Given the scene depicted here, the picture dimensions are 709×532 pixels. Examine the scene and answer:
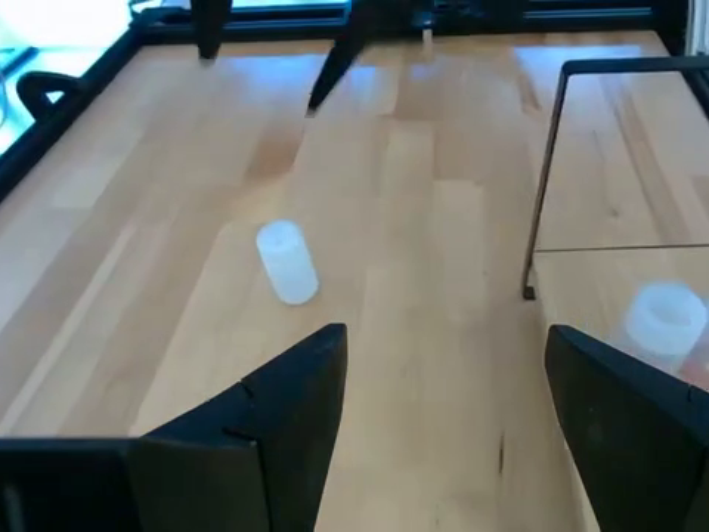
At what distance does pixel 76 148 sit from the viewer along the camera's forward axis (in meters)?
0.573

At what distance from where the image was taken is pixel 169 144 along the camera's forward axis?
0.554m

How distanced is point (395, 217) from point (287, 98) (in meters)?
0.254

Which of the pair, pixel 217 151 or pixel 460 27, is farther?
pixel 460 27

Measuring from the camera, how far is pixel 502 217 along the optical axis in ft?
1.343

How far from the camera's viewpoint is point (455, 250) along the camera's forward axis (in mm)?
392

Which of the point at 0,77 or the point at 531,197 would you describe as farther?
the point at 0,77

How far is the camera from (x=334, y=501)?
0.918 ft

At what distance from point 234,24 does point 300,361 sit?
737mm

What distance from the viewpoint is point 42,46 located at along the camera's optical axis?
2.976 m

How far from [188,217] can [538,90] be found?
15.96 inches

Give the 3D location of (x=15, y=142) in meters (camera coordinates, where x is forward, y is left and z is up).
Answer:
(0.556, 0.365, 0.134)

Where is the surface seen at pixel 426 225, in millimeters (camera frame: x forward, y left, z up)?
(417, -64, 36)

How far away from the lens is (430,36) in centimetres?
63.1

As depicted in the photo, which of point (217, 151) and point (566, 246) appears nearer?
point (566, 246)

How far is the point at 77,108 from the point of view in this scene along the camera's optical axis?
0.621m

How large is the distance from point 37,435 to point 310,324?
193mm
